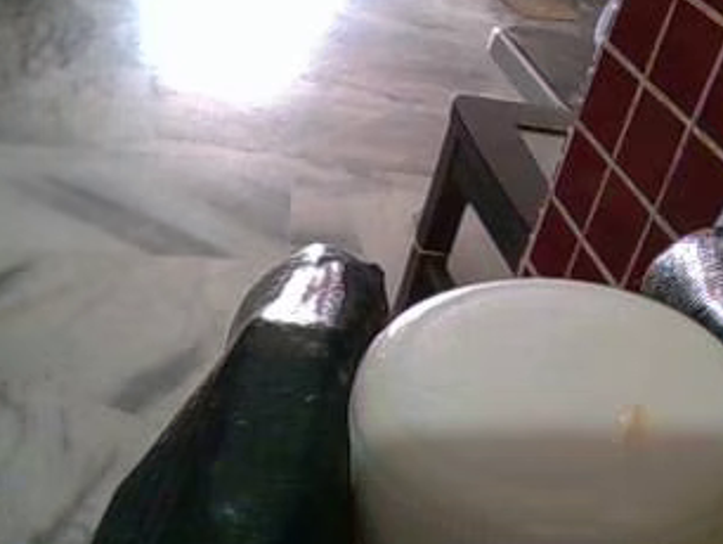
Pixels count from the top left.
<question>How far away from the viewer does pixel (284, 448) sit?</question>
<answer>2.5in</answer>
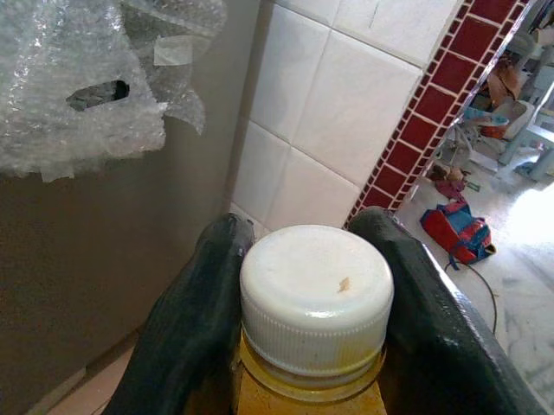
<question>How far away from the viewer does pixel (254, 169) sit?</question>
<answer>31.2in</answer>
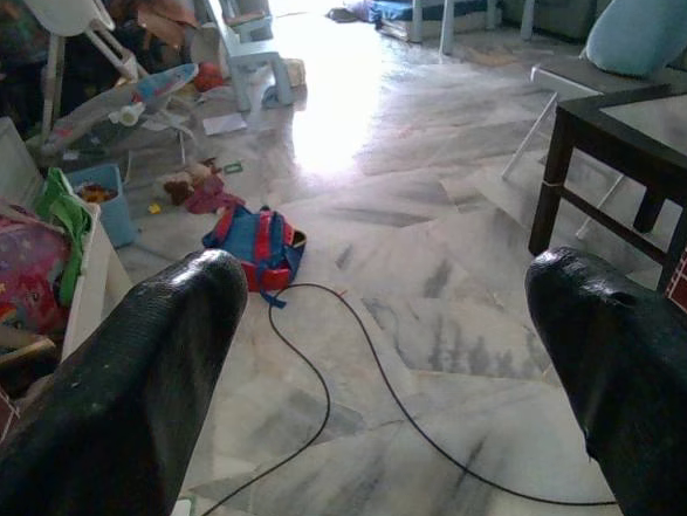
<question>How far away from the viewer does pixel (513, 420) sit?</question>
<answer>34.8in</answer>
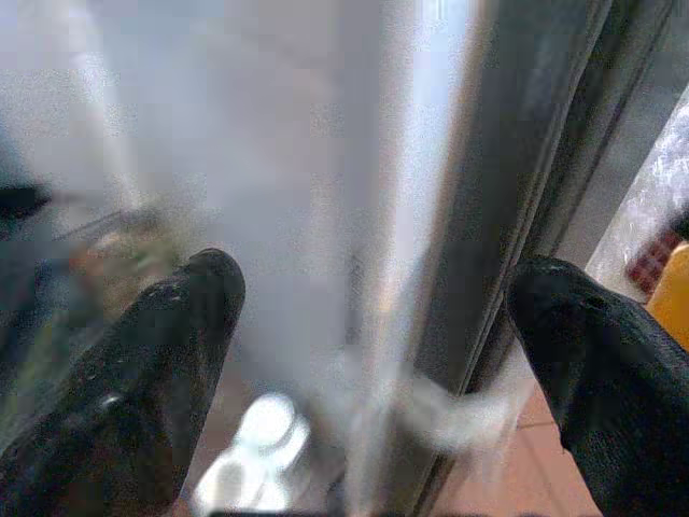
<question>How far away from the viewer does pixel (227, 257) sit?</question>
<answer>4.1in</answer>
